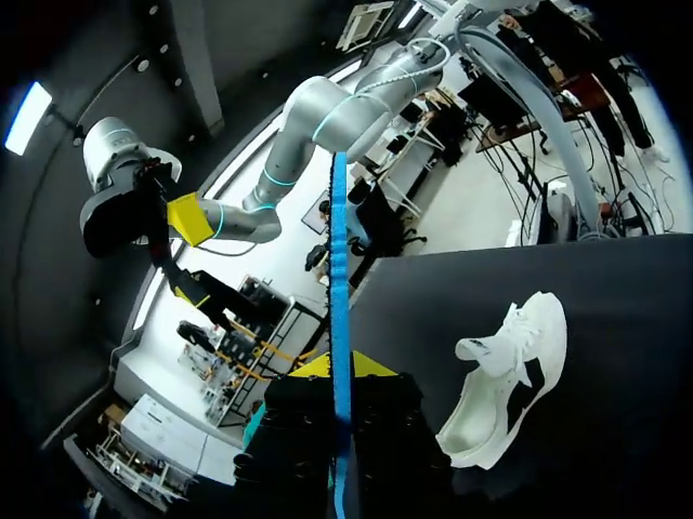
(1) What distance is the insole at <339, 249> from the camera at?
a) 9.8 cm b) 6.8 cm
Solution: b) 6.8 cm
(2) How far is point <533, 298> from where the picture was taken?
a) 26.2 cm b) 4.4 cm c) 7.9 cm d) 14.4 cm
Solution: a) 26.2 cm
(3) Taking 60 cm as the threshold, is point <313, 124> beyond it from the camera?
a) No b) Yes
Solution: a) No
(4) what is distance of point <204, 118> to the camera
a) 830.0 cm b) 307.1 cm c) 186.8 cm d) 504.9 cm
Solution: c) 186.8 cm
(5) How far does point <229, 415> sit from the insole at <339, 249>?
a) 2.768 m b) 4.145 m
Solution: b) 4.145 m
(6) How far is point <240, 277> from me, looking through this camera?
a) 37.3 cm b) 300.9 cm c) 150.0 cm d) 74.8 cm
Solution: b) 300.9 cm
